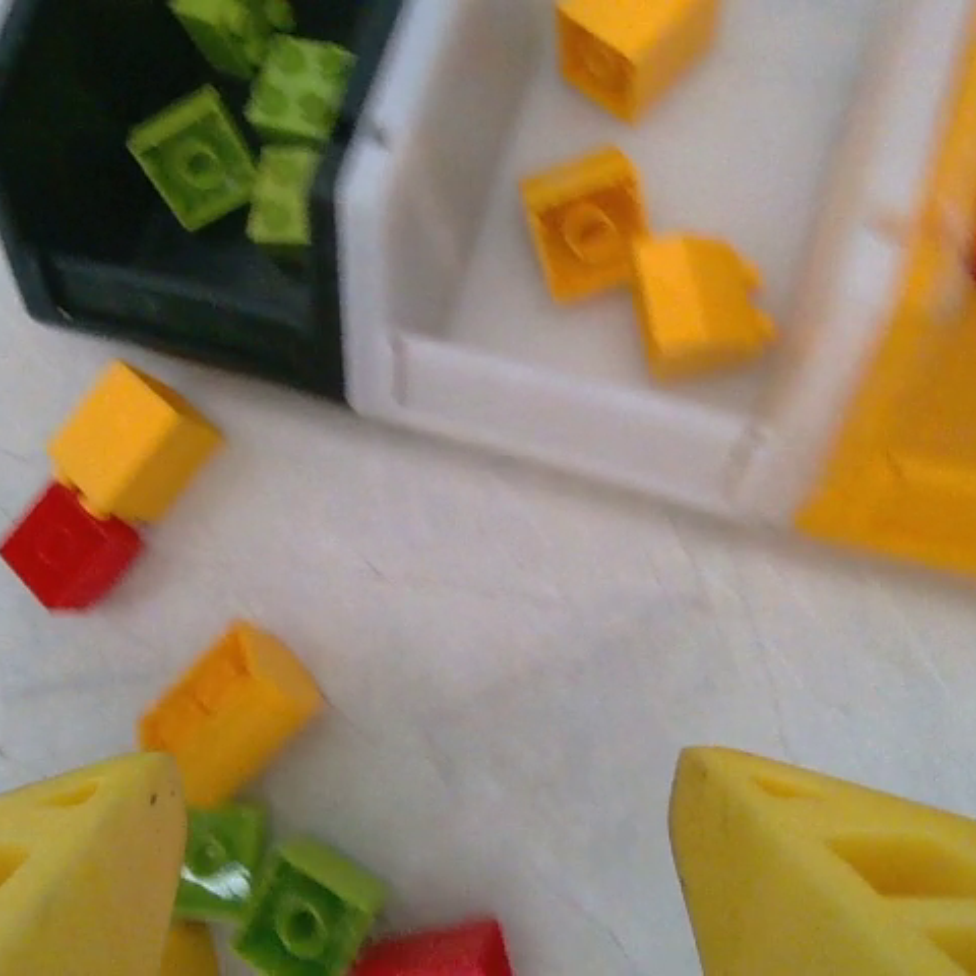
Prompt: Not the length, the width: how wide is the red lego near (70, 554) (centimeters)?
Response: About 3.6 cm.

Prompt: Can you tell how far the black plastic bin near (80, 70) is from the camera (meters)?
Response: Somewhere near 0.254 m.

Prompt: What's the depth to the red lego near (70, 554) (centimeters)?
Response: Approximately 25.6 cm.

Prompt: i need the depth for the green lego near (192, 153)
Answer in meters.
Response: Approximately 0.266 m.

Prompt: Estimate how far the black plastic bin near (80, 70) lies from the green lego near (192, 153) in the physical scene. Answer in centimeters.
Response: Somewhere around 4.1 cm.

